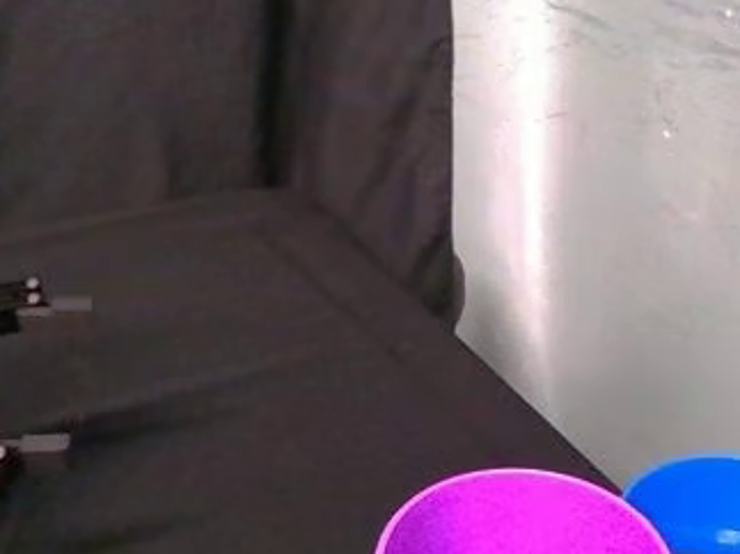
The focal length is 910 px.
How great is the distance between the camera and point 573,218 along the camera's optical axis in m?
0.981

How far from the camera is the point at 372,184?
36.78 inches

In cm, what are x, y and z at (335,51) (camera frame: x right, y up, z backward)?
(-3.2, 22.2, -90.1)

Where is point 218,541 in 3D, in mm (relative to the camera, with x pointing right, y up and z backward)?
(-76, -135, -464)

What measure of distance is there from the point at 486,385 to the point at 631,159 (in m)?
0.381

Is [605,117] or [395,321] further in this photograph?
[605,117]

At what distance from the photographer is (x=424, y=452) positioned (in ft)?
1.712

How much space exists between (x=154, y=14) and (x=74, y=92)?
0.321 ft

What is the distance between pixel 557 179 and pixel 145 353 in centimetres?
53.9

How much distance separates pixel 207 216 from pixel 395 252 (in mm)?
206

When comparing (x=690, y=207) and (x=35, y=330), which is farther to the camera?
(x=690, y=207)

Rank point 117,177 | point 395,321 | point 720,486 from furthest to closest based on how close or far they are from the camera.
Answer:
1. point 117,177
2. point 395,321
3. point 720,486

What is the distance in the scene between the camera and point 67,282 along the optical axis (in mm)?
732

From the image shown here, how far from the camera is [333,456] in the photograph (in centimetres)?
52.2

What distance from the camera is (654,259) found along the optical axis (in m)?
0.856

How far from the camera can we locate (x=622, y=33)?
0.836 meters

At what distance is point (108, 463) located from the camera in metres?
0.525

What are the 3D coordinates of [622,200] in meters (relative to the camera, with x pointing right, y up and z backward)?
(0.253, 0.077, -0.888)

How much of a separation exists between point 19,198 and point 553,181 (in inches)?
21.55

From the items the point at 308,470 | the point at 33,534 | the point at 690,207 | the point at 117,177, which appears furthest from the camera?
the point at 117,177

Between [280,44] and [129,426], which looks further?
[280,44]

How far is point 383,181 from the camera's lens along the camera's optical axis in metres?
0.932

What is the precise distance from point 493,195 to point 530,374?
0.238 m
